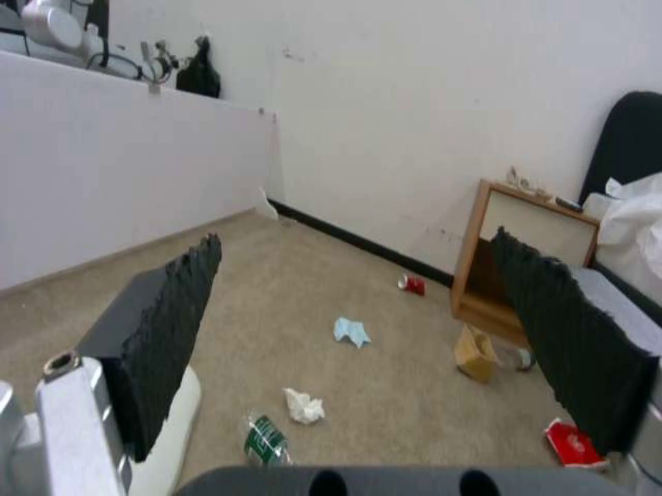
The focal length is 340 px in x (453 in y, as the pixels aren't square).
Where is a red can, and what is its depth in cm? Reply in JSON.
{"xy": [407, 283], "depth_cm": 147.2}
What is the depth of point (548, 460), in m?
0.831
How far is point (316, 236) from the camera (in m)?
1.732
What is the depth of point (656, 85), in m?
1.313
